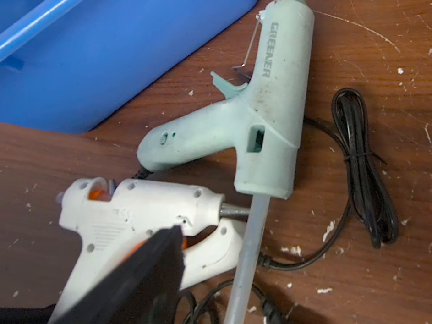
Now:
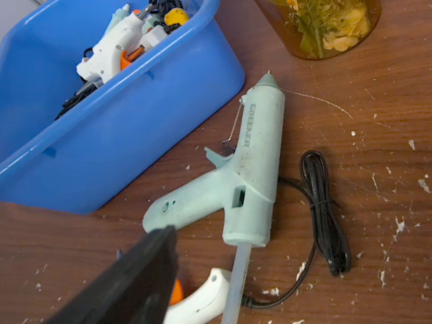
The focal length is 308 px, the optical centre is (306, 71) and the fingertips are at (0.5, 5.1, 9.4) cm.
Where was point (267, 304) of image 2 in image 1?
[288, 266]
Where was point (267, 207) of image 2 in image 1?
[290, 154]
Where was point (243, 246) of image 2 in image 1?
[259, 198]
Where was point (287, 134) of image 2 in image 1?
[315, 65]
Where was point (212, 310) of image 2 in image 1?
[222, 266]
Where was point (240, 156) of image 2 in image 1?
[258, 88]
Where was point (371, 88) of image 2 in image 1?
[427, 15]
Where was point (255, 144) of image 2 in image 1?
[277, 75]
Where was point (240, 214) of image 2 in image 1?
[257, 161]
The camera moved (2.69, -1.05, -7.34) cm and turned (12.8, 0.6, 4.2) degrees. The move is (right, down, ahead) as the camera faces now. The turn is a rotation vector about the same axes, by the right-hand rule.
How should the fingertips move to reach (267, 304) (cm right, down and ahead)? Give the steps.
Same point in image 1: (288, 266)
Lens distortion: small
Corrected for the turn = (288, 266) rotated by (-12.8, -0.6, -4.2) degrees = (301, 382)
Disparity in y = 382 - 304 = 78 px
Pixels from centre = 382 - 71 = 311 px
Depth = (focal length × move down - pixels from centre × move ahead) / disparity = (308 × (-1.05) - 311 × (-7.34)) / 78 = (-323.4 - (-2282.74)) / 78 = 1959.34 / 78 = 25.1 cm
Right of the camera ≈ -3.2 cm
Down from the camera ≈ 17.7 cm
From the fingertips = (right, down, depth) - fingertips = (-3.2, 17.7, 25.1) - (0.5, 5.1, 9.4) = (-3.7, 12.6, 15.7) cm
Between the fingers? no
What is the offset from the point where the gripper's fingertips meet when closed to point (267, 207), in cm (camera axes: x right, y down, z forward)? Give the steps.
Same point in image 1: (290, 154)
Lens distortion: small, but non-square pixels can throw off triangulation
Depth ≈ 26.9 cm
Right of the camera ≈ -3.4 cm
Down from the camera ≈ 11.1 cm
From the fingertips = (right, down, depth) - fingertips = (-3.4, 11.1, 26.9) - (0.5, 5.1, 9.4) = (-3.9, 6.0, 17.5) cm
Between the fingers? no
